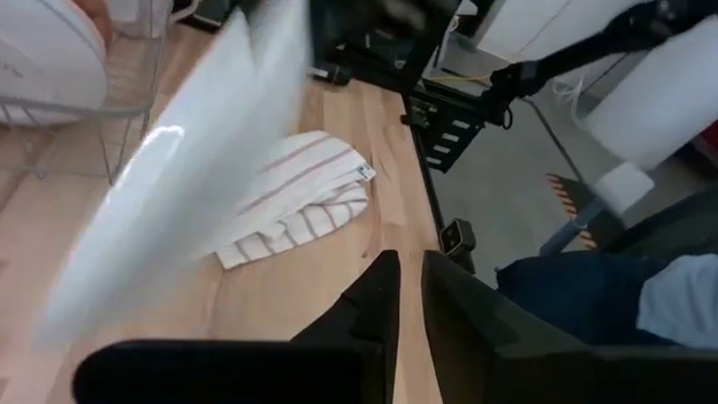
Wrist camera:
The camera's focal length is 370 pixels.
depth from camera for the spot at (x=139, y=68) 58.0 cm
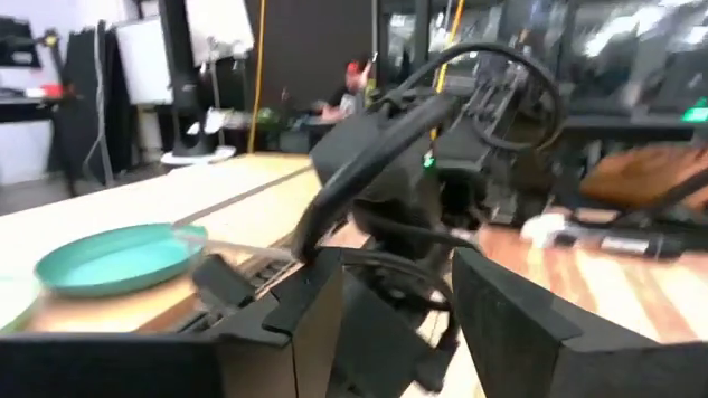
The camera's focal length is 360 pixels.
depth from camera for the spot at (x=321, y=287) 7.7 cm
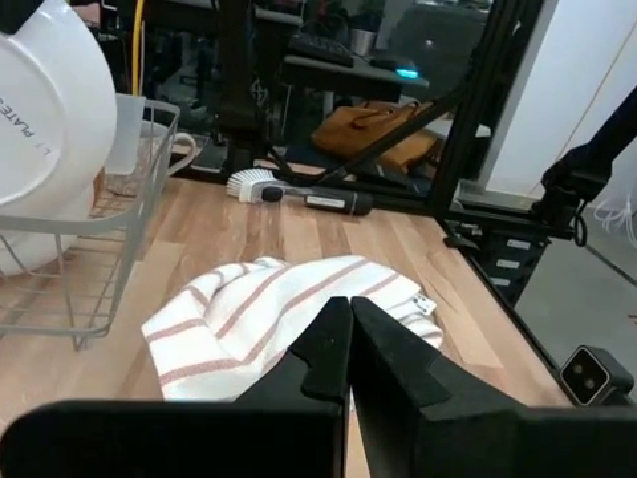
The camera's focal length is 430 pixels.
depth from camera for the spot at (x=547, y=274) 259.2 cm
